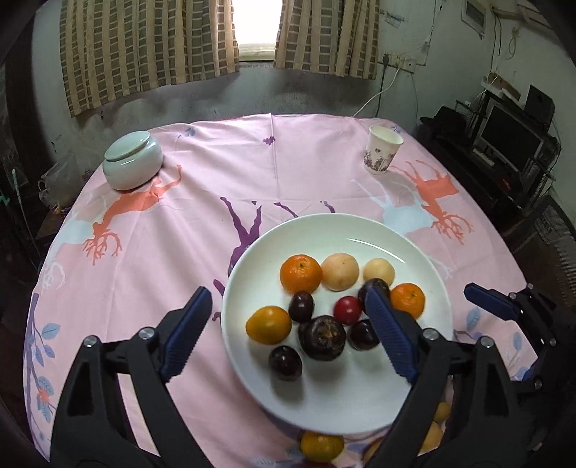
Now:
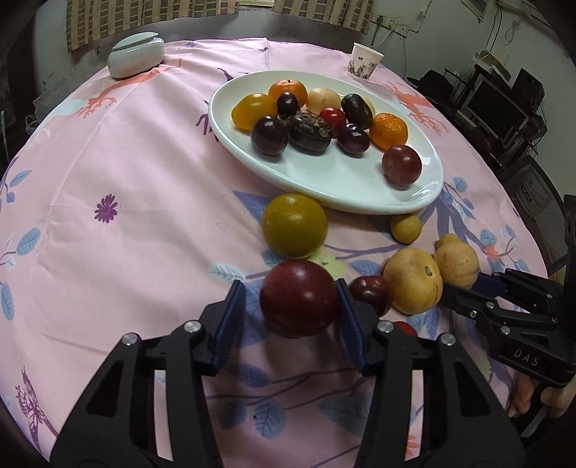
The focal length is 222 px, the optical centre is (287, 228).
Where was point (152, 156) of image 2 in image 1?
hidden
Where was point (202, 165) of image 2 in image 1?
[229, 380]
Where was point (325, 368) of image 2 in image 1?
out of view
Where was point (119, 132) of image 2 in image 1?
[137, 312]
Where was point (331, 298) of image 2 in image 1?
out of view
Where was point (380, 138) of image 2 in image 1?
hidden
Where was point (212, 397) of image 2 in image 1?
out of view
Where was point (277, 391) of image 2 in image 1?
out of view
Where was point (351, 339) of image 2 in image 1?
on the gripper
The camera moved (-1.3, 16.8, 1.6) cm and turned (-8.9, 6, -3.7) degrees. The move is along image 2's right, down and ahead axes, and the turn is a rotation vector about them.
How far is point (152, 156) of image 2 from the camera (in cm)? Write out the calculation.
In image 1: hidden, so can't triangulate
Depth by eye ~ 17.2 cm
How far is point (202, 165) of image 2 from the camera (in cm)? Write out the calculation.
In image 1: (229, 380)
Lens distortion: too large to triangulate
Depth by eye ~ 17.1 cm
